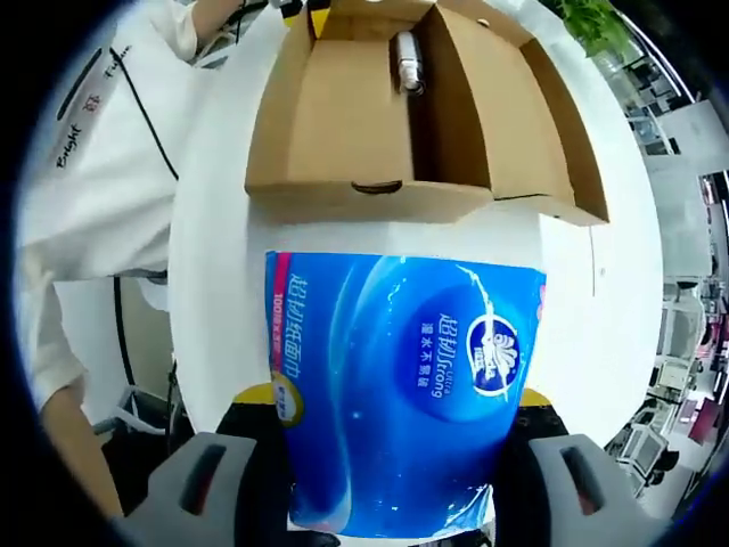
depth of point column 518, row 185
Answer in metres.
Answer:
0.147
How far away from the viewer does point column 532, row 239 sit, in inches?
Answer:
9.9
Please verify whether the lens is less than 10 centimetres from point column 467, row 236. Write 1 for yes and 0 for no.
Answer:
0
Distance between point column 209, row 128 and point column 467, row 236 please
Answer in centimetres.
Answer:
32.5
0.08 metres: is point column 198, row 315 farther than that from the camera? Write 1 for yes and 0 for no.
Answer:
1
